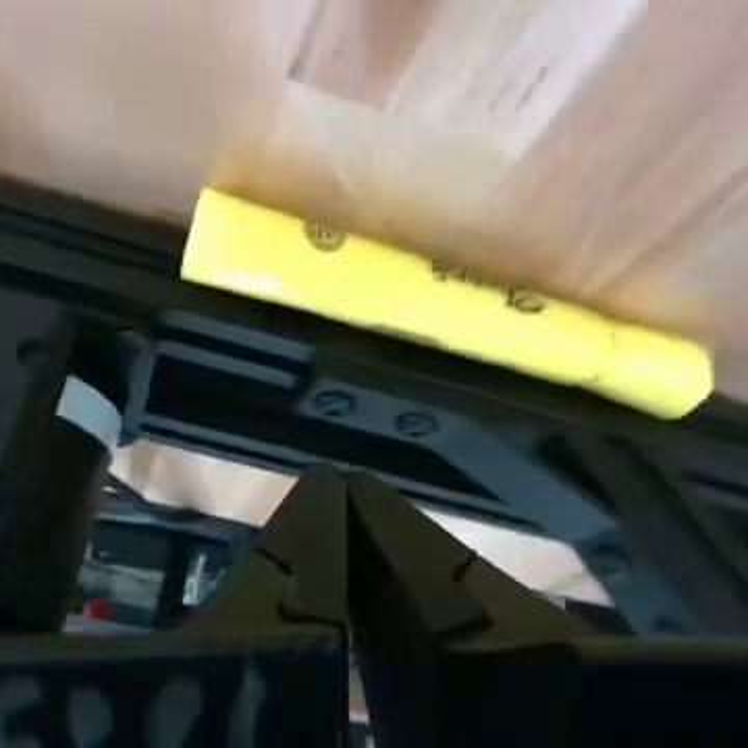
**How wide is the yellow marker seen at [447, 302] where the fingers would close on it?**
I'd put it at 1.6 cm.

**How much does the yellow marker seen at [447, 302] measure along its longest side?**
close to 11.6 cm

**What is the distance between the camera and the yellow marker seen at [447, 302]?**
13.6 cm, roughly.

